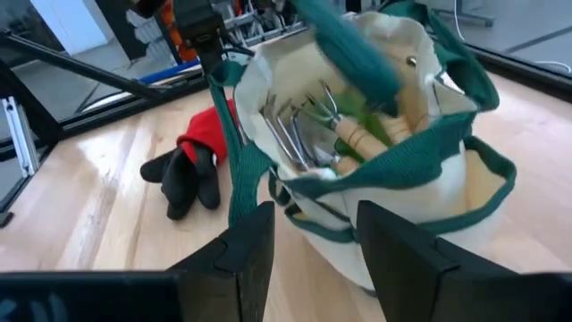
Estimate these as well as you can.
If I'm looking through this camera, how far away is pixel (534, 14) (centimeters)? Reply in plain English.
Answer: 236.7 cm or so.
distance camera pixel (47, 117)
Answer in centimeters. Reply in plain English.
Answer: The depth is 56.8 cm.
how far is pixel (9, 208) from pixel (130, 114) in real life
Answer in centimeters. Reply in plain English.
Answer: About 25.4 cm apart.
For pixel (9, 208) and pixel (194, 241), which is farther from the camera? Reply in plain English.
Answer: That would be pixel (9, 208).
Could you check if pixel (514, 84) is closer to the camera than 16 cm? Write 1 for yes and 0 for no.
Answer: 0
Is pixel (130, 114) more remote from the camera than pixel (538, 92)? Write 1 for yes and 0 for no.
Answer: 1
